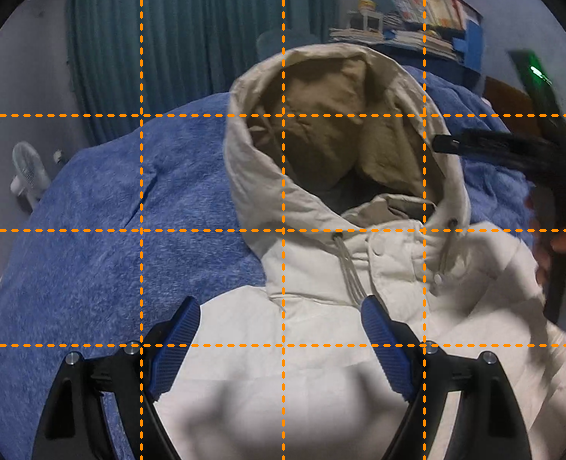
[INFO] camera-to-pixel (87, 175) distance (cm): 42.0
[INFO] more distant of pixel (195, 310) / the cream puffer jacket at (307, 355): cream puffer jacket at (307, 355)
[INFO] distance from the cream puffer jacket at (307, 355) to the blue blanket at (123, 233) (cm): 31.5
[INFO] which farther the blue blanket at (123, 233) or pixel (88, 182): pixel (88, 182)
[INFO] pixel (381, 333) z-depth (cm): 8.6
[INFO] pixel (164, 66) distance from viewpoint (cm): 135.0
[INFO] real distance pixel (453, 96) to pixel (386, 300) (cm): 64.8
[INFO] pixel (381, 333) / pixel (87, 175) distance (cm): 64.6
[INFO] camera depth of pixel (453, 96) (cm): 46.0
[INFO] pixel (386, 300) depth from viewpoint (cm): 20.3
